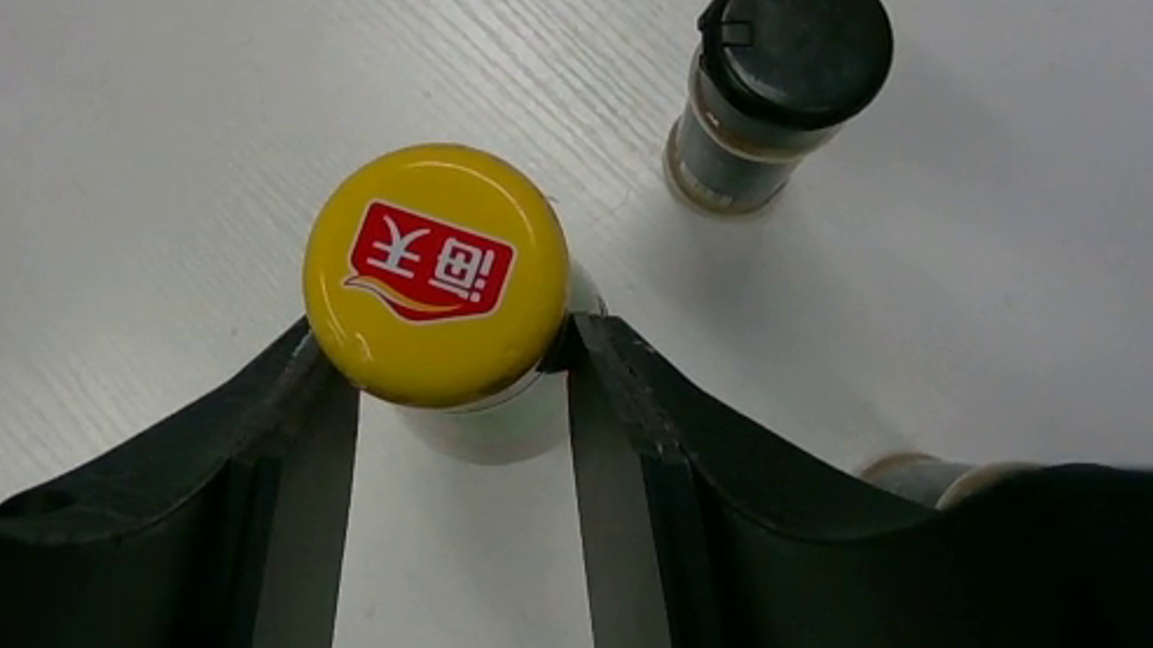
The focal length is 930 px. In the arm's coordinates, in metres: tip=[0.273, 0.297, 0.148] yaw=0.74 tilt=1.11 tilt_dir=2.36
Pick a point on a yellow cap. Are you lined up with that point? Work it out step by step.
Yellow cap: pixel (436, 260)
Where the gripper would land, going straight down: (462, 333)
Offset right in the image ≈ 0.002 m
Offset up in the image ≈ 0.005 m
Image right, in the arm's axes = (cos(yaw), sin(yaw)) = (cos(0.74), sin(0.74)) = (0.738, 0.674)
Image up, in the arm's axes = (-sin(yaw), cos(yaw)) = (-0.674, 0.738)
Move = offset right × image right + offset up × image up = 0.002 × (0.738, 0.674) + 0.005 × (-0.674, 0.738) = (-0.002, 0.005) m
Goal = tip + move = (0.273, 0.297) + (-0.002, 0.005) = (0.271, 0.302) m
Distance to move = √((-0.002)² + 0.005²) = 0.005 m
Lined up (within 0.02 m)? 0.005 < 0.02, so yes
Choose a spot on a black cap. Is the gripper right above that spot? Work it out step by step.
Black cap: pixel (794, 31)
Where the gripper would land, going straight down: (462, 333)
Offset right in the image ≈ 0.068 m
Offset up in the image ≈ 0.070 m
Image right, in the arm's axes = (cos(yaw), sin(yaw)) = (cos(0.74), sin(0.74)) = (0.738, 0.674)
Image up, in the arm's axes = (-sin(yaw), cos(yaw)) = (-0.674, 0.738)
Move = offset right × image right + offset up × image up = 0.068 × (0.738, 0.674) + 0.070 × (-0.674, 0.738) = (0.003, 0.097) m
Goal = tip + move = (0.273, 0.297) + (0.003, 0.097) = (0.276, 0.394) m
Distance to move = √(0.003² + 0.097²) = 0.097 m
Lined up (within 0.02 m)? 0.097 ≥ 0.02, so no
